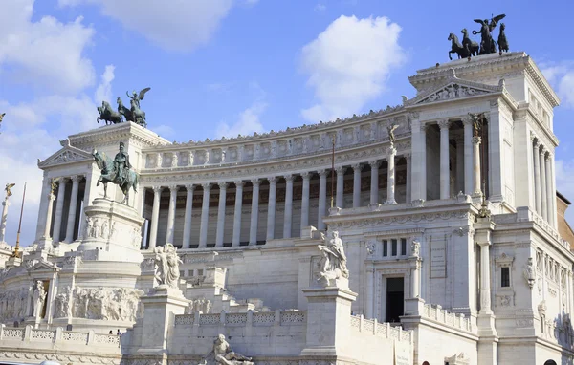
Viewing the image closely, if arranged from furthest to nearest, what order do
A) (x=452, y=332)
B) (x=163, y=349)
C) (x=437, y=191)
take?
1. (x=437, y=191)
2. (x=452, y=332)
3. (x=163, y=349)

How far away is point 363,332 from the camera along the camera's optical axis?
3803cm

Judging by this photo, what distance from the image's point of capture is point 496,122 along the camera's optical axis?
228 feet

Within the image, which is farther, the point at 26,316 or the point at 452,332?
the point at 26,316

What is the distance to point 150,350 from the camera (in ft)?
132

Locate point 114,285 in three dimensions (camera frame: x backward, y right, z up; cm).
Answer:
(-5944, -1279, -762)

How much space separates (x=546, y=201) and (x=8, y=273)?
50822mm

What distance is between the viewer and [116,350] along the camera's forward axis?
41656mm

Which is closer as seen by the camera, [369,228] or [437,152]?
[369,228]

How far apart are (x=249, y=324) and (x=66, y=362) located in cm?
1015

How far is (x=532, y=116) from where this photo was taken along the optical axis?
75.0 meters

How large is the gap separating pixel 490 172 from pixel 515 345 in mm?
19683

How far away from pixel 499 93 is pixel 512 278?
19570mm

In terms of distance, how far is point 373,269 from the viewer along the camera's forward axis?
5666 cm

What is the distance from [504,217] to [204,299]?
2220 centimetres

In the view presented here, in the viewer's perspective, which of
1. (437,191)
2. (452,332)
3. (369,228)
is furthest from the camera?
(437,191)

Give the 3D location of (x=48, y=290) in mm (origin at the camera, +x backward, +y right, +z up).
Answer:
(-60594, -18029, -8201)

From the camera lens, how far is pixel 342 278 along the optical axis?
3634 centimetres

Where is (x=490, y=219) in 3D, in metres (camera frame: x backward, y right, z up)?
(-56.75, 14.38, -2.61)

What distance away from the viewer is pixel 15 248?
78.9 meters

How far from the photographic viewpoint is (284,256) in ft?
210

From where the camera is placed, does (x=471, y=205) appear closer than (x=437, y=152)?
Yes

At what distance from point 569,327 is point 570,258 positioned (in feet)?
20.4
